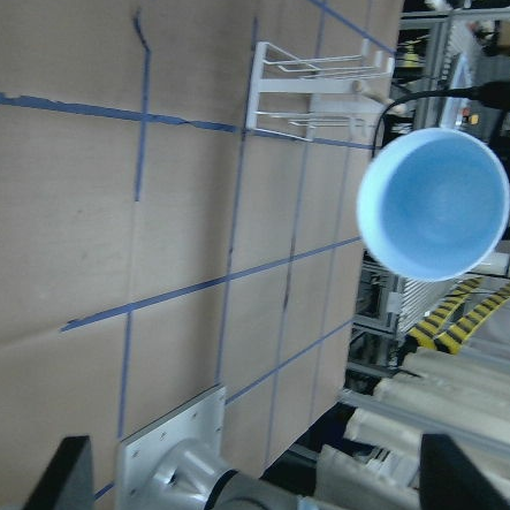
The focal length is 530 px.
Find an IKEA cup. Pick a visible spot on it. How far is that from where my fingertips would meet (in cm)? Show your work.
Where the fingertips would meet: at (258, 441), depth ≈ 16.0 cm
IKEA cup: at (435, 190), depth ≈ 34.7 cm
Forward = object depth - fingertip depth = 34.7 - 16.0 = 18.7 cm
Right of the fingertips ≈ 12.9 cm
Down from the fingertips ≈ -9.5 cm
Total distance = sqrt(forward^2 + right^2 + down^2) = sqrt(18.7^2 + 12.9^2 + (-9.5)^2) = 24.6 cm
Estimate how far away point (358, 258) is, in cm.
145.6
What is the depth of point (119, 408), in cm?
71.0
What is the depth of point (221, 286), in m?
0.872
